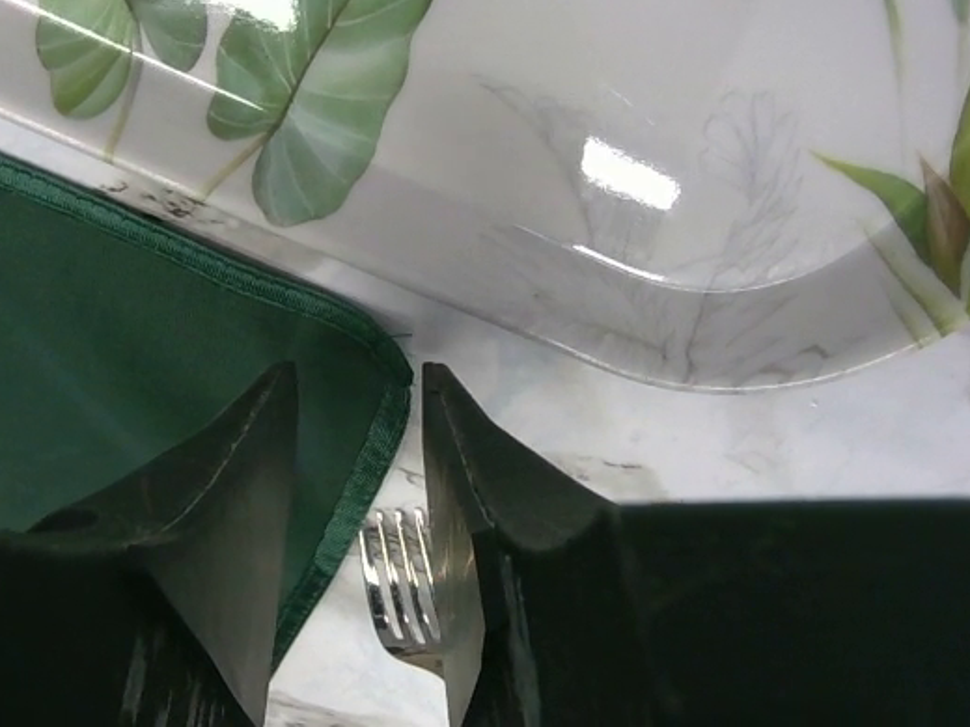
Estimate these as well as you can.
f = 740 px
* **side shift to align with the silver fork seen at (392, 539):** right 0.3 in
